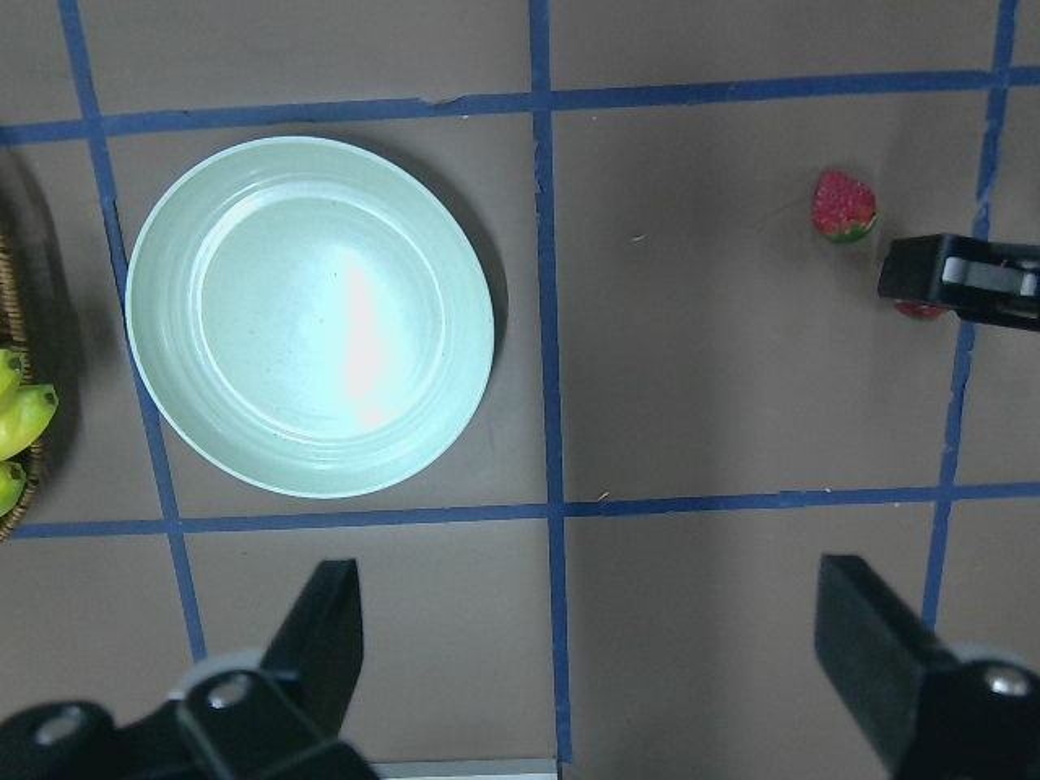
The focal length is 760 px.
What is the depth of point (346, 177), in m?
0.398
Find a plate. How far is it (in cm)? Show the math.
Location: (312, 325)
Opposite edges: (127, 316), (491, 316)
Size in the image = 491 - 127 = 364 px
True size: about 19.7 cm
Depth = focal length * true size / size in the image = 760 * 19.7 / 364 = 41.1 cm
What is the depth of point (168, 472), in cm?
46.4
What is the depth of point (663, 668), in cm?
50.6
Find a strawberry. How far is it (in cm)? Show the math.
Location: (842, 203)
Opposite edges: (815, 195), (873, 225)
Size in the image = sqrt((873 - 815)^2 + (225 - 195)^2) = 65 px
True size: about 3.3 cm
Depth = focal length * true size / size in the image = 760 * 3.3 / 65 = 38.6 cm
